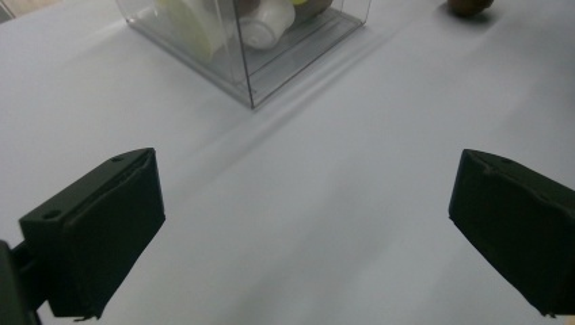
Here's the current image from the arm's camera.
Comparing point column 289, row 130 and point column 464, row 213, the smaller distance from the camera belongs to point column 464, row 213.
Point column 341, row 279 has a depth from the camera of 159 millimetres.
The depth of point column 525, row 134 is 209 millimetres.
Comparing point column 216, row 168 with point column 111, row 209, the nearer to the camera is point column 111, row 209.
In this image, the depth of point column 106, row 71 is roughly 261 millimetres.
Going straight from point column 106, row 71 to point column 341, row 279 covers 261 millimetres.
